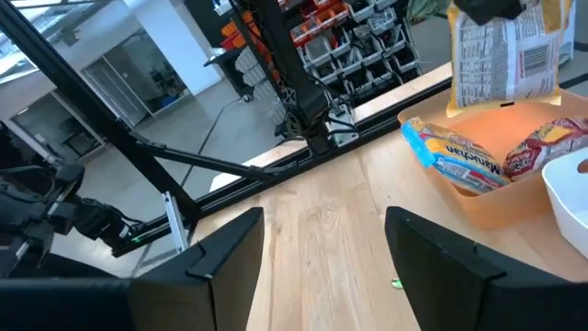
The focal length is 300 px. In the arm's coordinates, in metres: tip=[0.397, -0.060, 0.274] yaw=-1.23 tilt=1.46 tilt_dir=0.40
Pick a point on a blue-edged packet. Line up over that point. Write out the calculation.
Blue-edged packet: at (456, 158)
Spot straight below the gripper: below the image
Offset right in the image ~ 0.117 m
Offset up in the image ~ 0.223 m
Image right, in the arm's axes = (cos(yaw), sin(yaw)) = (cos(-1.23), sin(-1.23)) = (0.334, -0.942)
Image up, in the arm's axes = (-sin(yaw), cos(yaw)) = (0.942, 0.334)
Move = offset right * image right + offset up * image up = 0.117 * (0.334, -0.942) + 0.223 * (0.942, 0.334) = (0.249, -0.036) m
Target = tip + move = (0.397, -0.060) + (0.249, -0.036) = (0.646, -0.096) m
Distance to move = sqrt(0.249**2 + (-0.036)**2) = 0.252 m
Lined up to begin with (within 0.02 m)? 0.252 >= 0.02, so no
